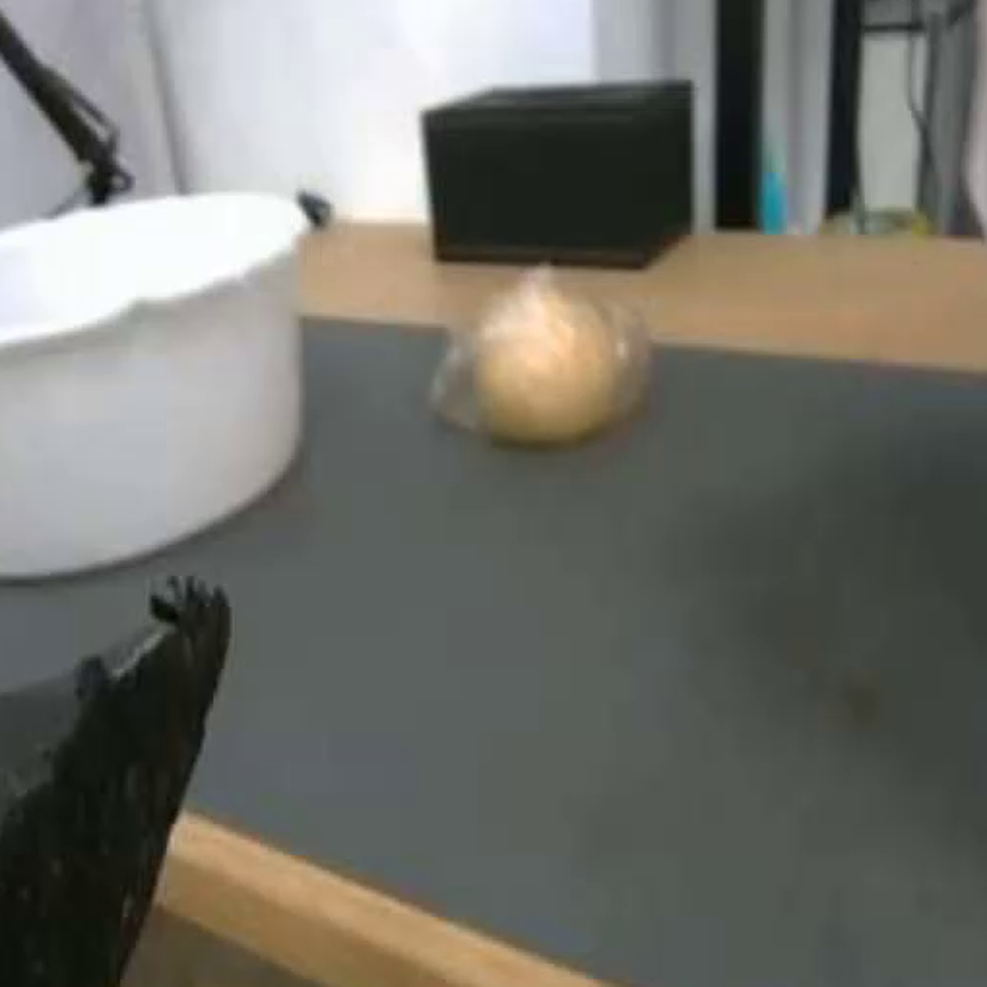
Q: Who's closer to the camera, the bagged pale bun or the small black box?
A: The bagged pale bun
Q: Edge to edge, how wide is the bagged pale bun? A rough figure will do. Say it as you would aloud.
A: Four inches
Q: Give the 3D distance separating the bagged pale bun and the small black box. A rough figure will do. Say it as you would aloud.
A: Twelve inches
